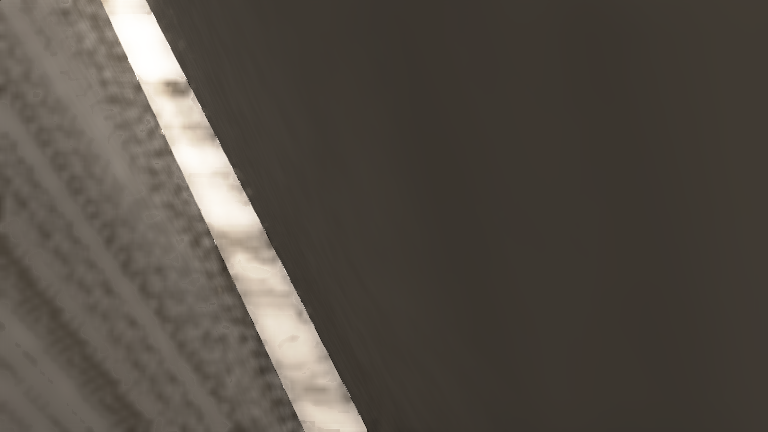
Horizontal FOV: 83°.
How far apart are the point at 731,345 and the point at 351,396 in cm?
105.3

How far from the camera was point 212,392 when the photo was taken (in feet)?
1.04

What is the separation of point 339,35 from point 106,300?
0.16m

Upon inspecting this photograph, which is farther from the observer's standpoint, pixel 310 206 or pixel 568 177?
pixel 310 206

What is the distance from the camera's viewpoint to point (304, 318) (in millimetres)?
1122

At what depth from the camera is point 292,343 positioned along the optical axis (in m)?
1.09

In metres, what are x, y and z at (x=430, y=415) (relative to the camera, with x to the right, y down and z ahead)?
(0.035, 0.149, 0.327)

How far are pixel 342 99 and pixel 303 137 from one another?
107 millimetres

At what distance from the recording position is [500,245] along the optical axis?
13.0 centimetres

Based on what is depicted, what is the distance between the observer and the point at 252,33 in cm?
29.5

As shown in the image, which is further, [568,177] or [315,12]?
[315,12]

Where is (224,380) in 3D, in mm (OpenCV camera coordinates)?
(-139, 144, 381)

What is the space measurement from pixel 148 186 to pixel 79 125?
0.19m

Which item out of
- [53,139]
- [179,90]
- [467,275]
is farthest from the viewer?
[179,90]

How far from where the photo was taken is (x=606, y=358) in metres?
0.11

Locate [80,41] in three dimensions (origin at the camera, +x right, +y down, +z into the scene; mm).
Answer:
(-364, -209, 524)

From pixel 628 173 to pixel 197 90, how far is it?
47.89 inches

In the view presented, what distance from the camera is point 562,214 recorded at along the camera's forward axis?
100 millimetres

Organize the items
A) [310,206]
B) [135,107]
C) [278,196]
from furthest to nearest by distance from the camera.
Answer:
1. [135,107]
2. [278,196]
3. [310,206]

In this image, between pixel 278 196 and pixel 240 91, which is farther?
pixel 278 196

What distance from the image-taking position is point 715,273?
73mm

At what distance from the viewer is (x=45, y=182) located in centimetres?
19.7

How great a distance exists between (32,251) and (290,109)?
0.17 m
